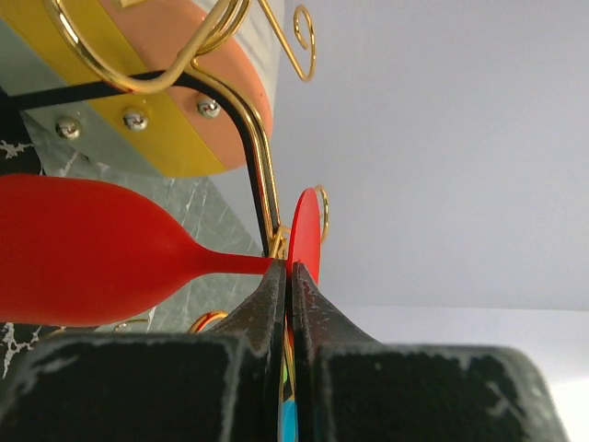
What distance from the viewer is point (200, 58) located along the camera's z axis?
271mm

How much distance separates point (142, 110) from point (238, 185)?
41.0cm

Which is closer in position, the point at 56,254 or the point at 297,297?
the point at 297,297

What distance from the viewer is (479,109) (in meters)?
0.50

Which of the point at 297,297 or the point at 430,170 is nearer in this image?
the point at 297,297

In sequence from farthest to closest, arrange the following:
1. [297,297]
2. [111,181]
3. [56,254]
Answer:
[111,181] → [56,254] → [297,297]

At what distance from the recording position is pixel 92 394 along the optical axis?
0.03 metres

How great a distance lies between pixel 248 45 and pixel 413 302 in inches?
37.54

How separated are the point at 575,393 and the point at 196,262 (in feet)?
3.57

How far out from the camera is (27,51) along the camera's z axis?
0.907ft

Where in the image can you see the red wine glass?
[84, 250]

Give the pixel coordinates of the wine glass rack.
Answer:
[259, 157]

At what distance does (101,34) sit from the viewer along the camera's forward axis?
0.26 m

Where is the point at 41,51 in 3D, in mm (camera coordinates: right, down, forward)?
(-194, -133, 274)

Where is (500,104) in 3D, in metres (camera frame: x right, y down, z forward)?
(0.283, -0.163, 0.489)

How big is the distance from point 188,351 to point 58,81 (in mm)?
351

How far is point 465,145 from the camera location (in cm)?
55.9

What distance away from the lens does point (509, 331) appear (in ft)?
3.19

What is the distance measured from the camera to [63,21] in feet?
0.31
